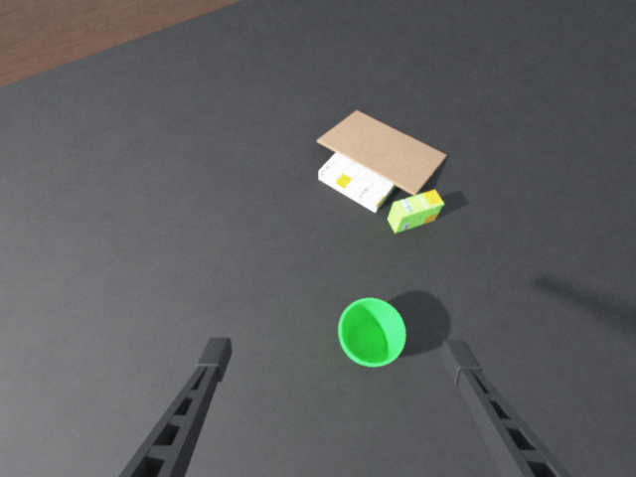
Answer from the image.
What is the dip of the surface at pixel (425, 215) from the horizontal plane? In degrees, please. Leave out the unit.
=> 90
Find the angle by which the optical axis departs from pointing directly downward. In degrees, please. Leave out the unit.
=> 28
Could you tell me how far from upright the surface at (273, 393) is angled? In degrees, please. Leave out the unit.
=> 90
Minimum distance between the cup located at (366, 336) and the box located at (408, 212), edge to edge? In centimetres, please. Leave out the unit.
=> 10.8
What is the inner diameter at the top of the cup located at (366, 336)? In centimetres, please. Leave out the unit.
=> 5.7
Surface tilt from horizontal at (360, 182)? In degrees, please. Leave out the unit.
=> 0
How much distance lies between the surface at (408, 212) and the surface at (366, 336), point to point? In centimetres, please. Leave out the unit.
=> 14.8
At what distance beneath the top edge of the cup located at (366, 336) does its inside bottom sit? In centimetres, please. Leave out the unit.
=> 4.5
